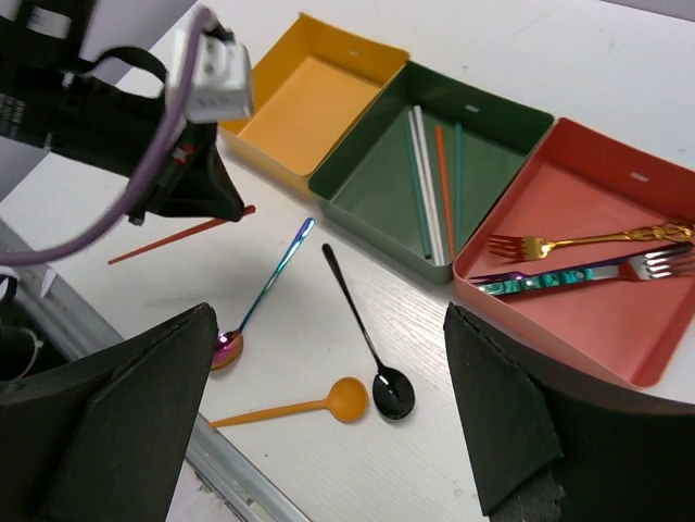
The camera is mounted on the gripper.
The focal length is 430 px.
estimated depth of the chopsticks located at x=427, y=179: 19 in
closest to lens, pixel x=631, y=344 or pixel x=169, y=477: pixel x=169, y=477
depth reading for pixel x=352, y=327: 18 in
camera depth of pixel x=101, y=442: 3 in
pixel x=235, y=173 rearward offset from pixel x=68, y=77: 12 in
pixel x=300, y=220 depth (from camera): 20 in
